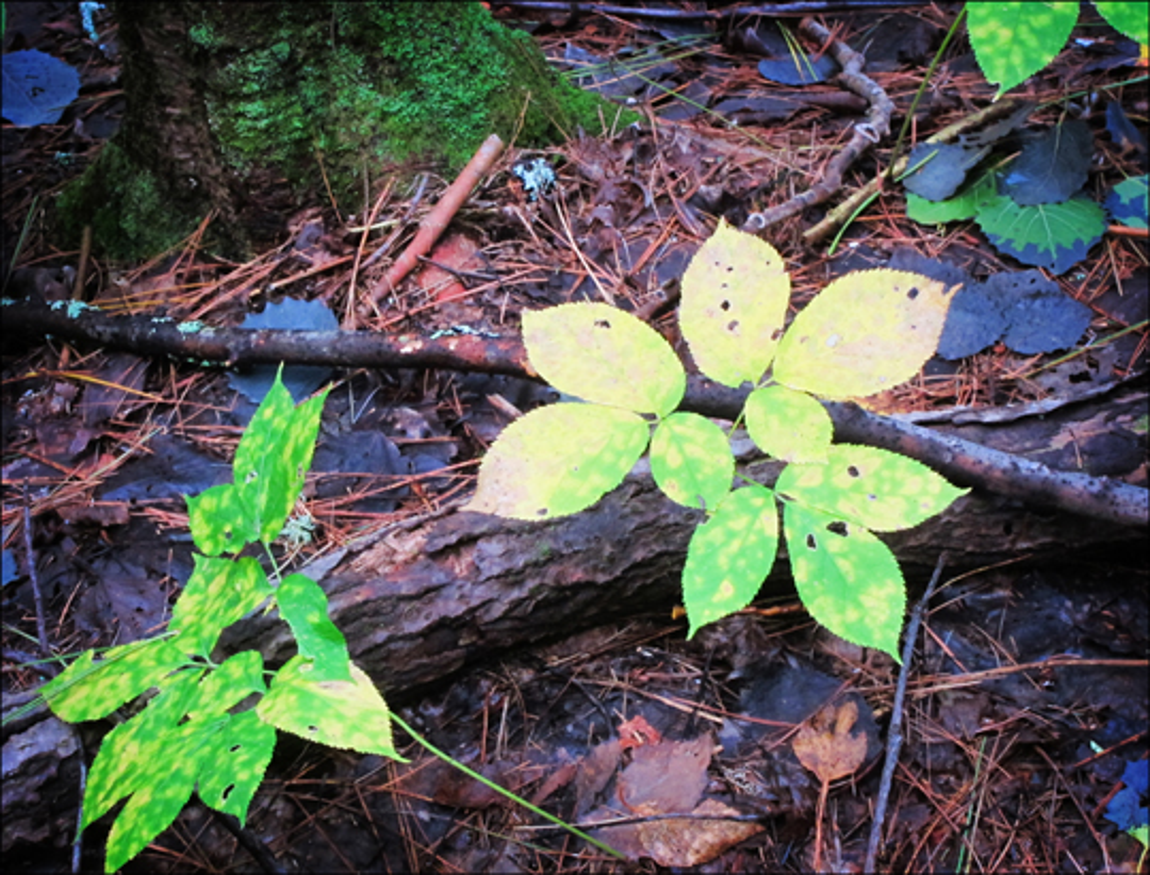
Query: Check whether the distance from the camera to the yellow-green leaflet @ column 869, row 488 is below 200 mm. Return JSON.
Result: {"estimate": false}
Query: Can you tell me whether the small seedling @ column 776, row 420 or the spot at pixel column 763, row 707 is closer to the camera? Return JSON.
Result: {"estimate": "small seedling @ column 776, row 420"}
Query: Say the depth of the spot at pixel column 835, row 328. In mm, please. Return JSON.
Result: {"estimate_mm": 316}
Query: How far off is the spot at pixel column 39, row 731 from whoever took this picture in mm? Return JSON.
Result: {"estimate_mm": 398}
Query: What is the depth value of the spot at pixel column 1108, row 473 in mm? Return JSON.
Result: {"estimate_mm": 456}
